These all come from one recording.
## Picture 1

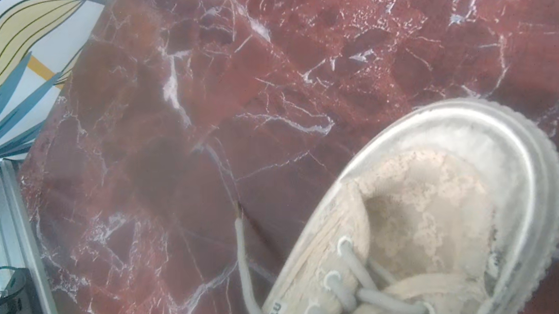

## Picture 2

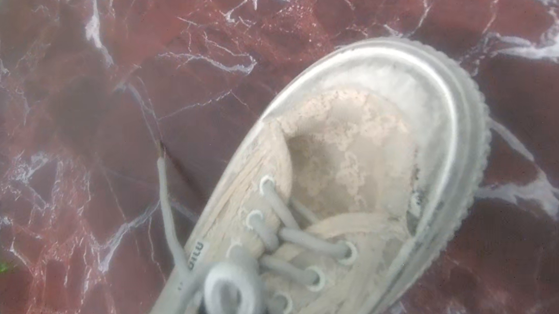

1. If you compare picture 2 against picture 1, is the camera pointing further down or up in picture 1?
Up
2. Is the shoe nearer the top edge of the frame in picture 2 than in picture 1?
Yes
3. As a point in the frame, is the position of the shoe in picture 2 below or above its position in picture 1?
Above
